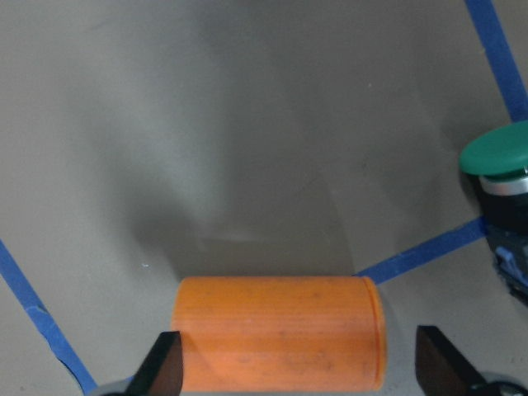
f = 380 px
Prompt: Report fingertip-to-green-capped button range. I need it in inches. Answer in a sentence.
Response: The gap between the jaw tips and the green-capped button is about 4.2 in.

